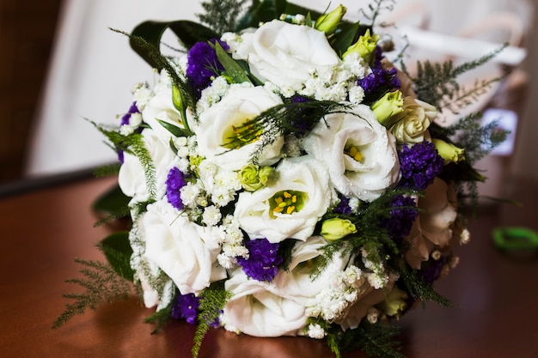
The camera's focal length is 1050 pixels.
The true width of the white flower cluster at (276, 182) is 23 cm.
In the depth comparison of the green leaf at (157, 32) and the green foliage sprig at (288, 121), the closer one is the green foliage sprig.
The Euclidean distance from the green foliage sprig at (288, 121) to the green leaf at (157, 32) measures 18 cm.
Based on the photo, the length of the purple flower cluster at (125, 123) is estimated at 5 cm.
